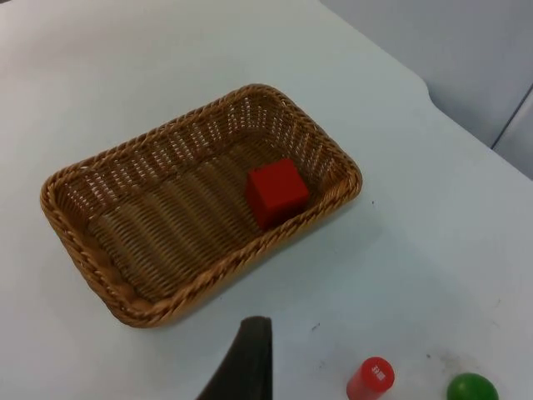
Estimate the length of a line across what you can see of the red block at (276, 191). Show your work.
Real size ~ 6.3 cm
Opposite edges: (249, 205), (301, 180)
Size in pixels = sqrt((301 - 249)**2 + (205 - 180)**2) = 58 px
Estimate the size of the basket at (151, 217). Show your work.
Real size ~ 29.3 cm
Opposite edges: (78, 269), (309, 118)
Size in pixels = sqrt((309 - 78)**2 + (269 - 118)**2) = 276 px
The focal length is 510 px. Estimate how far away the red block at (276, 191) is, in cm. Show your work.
Depth = focal length * real size / size in pixels = 510 * 6.3 / 58 = 55.4 cm
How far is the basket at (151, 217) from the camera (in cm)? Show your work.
Depth = focal length * real size / size in pixels = 510 * 29.3 / 276 = 54.1 cm
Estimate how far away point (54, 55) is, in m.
0.69
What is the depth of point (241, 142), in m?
0.62
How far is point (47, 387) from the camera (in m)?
0.45
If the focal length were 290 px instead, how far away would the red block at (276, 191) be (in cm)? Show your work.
Depth = focal length * real size / size in pixels = 290 * 6.3 / 58 = 31.5 cm
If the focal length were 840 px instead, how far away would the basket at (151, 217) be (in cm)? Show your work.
Depth = focal length * real size / size in pixels = 840 * 29.3 / 276 = 89.2 cm
